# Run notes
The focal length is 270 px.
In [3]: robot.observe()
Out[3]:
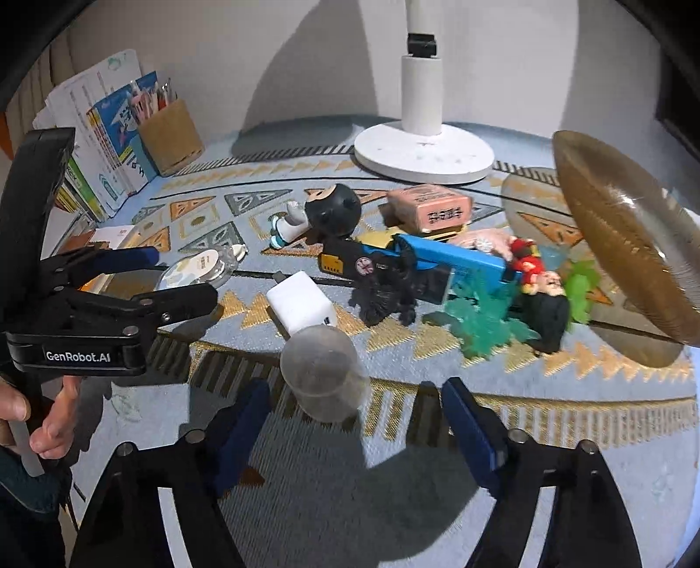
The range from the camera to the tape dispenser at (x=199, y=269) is 17 centimetres.
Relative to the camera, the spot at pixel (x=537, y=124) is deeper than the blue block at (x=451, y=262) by 10 centimetres.
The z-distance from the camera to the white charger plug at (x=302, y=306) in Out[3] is 13 centimetres.
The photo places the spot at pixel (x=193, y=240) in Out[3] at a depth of 22 centimetres.
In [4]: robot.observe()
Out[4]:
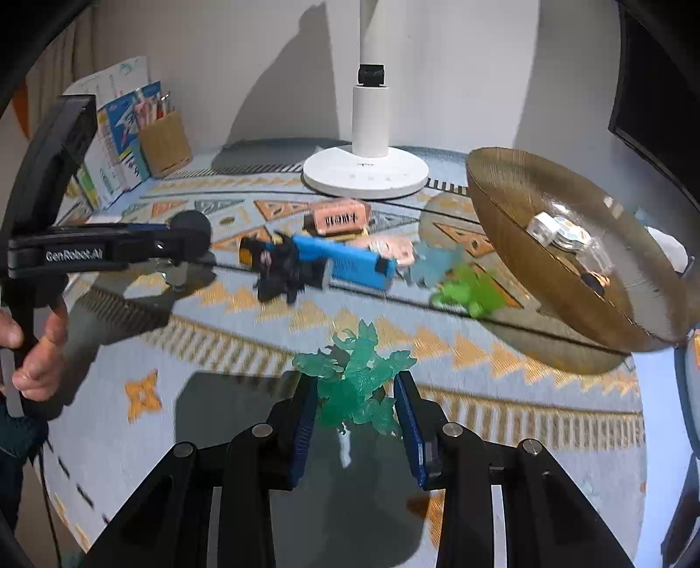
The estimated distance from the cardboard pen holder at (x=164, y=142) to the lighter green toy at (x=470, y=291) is 55 centimetres.
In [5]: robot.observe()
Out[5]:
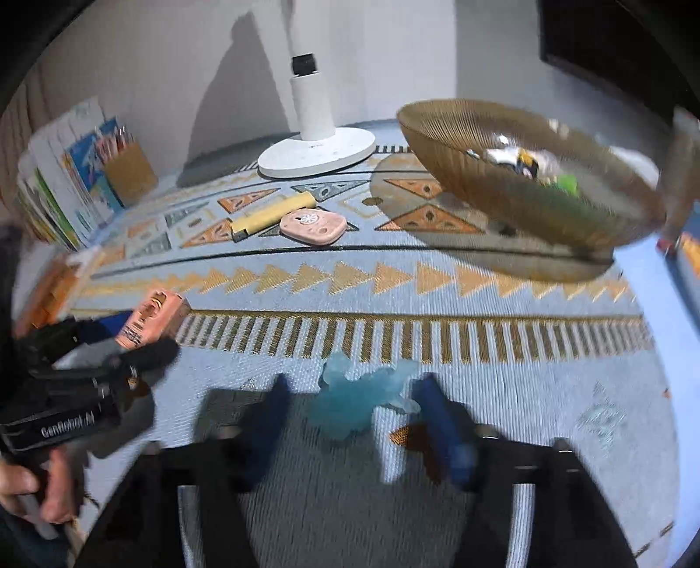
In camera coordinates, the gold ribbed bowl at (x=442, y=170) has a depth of 16 centimetres.
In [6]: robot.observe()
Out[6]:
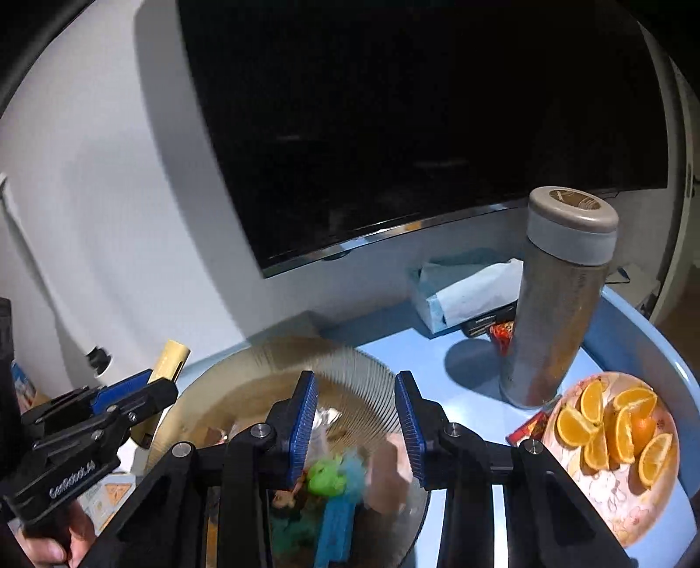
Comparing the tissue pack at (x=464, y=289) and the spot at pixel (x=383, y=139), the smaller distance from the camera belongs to the spot at pixel (x=383, y=139).
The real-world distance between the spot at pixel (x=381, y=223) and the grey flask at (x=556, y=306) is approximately 15 centimetres.
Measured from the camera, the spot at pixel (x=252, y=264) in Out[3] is 19 centimetres away.
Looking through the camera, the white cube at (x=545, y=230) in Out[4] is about 21 centimetres away.
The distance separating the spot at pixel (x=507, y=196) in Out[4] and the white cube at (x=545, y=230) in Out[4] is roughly 6 centimetres.
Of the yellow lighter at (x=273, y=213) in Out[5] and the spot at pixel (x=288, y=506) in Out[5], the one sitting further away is the yellow lighter at (x=273, y=213) in Out[5].
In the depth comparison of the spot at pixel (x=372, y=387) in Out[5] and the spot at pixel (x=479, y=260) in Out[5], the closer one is the spot at pixel (x=372, y=387) in Out[5].
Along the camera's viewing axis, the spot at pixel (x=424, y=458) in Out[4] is 7 centimetres out.
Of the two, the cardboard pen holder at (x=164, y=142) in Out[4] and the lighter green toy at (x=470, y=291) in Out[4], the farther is the cardboard pen holder.
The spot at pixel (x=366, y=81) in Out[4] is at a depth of 24 centimetres.
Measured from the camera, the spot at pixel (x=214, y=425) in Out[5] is 12 centimetres away.
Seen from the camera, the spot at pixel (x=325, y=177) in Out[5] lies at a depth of 27 centimetres.
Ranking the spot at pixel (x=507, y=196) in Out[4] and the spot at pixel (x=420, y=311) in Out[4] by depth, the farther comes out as the spot at pixel (x=507, y=196) in Out[4].
